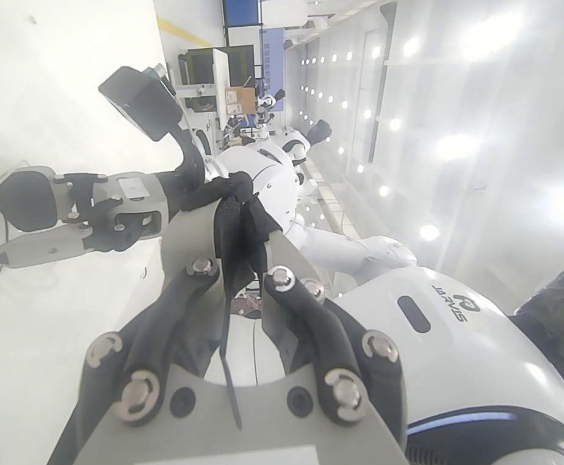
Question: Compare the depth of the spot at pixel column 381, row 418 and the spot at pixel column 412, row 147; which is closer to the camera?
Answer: The spot at pixel column 381, row 418

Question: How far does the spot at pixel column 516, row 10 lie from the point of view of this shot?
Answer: 3.53 metres

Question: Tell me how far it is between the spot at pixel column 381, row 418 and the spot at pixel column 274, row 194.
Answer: 0.27 metres

